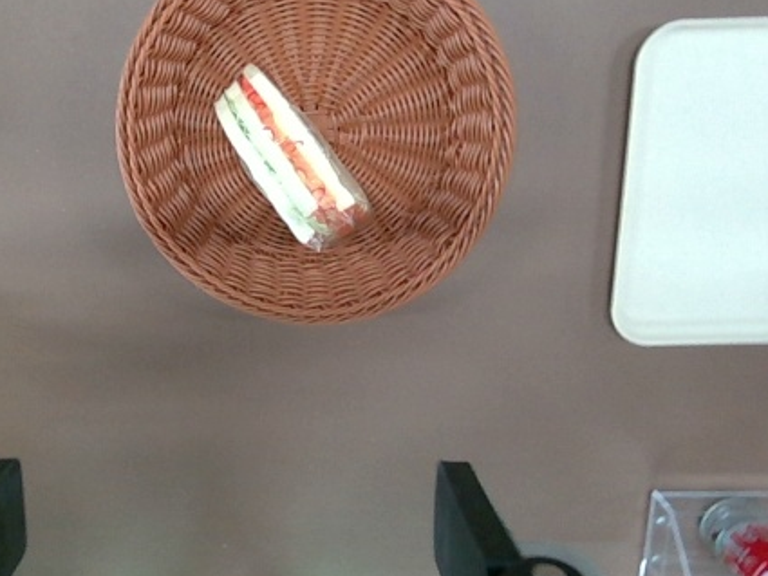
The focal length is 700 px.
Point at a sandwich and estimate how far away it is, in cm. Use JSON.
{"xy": [291, 159], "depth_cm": 48.3}
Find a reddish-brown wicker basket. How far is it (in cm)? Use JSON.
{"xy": [177, 76], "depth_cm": 54.6}
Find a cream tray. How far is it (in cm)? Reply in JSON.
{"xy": [752, 185], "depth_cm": 56.5}
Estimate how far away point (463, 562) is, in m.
0.123
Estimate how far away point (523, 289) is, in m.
0.599
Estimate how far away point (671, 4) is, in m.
0.533
